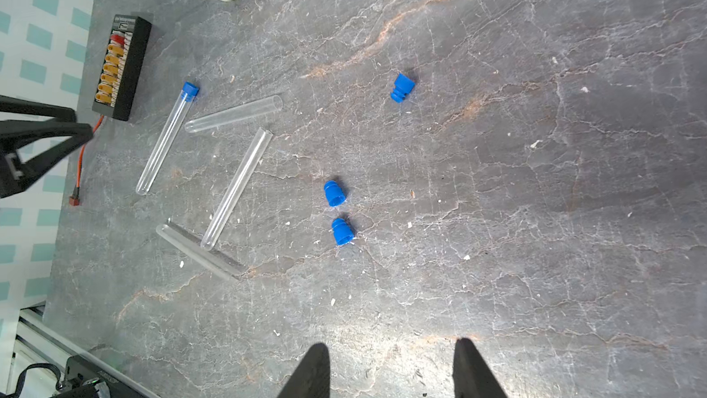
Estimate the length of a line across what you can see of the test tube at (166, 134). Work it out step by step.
Physical size ≈ 17.2 cm
Endpoints: (138, 193), (192, 84)
Size in pixels = √((192 - 138)² + (193 - 84)²) = 122 px
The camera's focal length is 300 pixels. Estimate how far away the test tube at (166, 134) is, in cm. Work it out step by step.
Distance from the camera = focal length · physical size / size in pixels = 300 · 17.2 / 122 = 42.3 cm
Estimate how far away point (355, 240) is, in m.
0.28
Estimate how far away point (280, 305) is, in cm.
30.7
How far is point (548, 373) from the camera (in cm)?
20.8
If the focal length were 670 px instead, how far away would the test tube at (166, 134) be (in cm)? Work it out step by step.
Distance from the camera = focal length · physical size / size in pixels = 670 · 17.2 / 122 = 94.5 cm
